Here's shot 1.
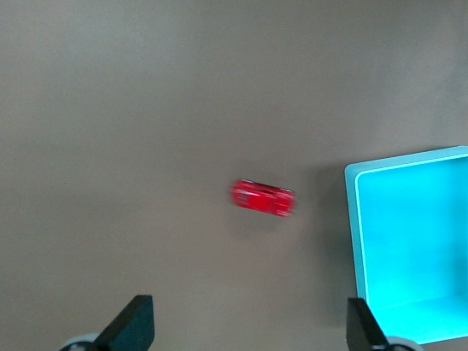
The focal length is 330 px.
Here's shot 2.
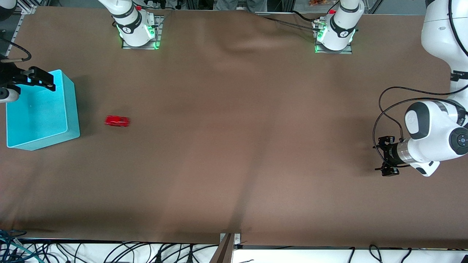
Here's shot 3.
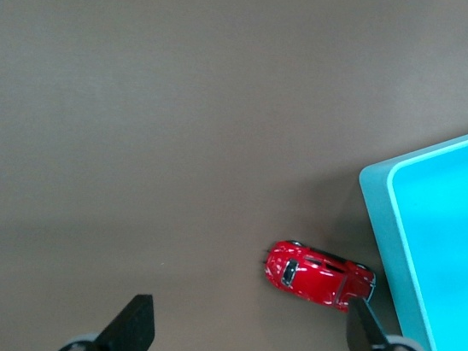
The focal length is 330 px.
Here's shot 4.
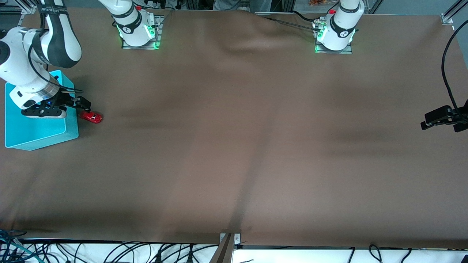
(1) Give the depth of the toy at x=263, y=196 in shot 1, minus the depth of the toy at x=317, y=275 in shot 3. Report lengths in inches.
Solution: 10.3 in.
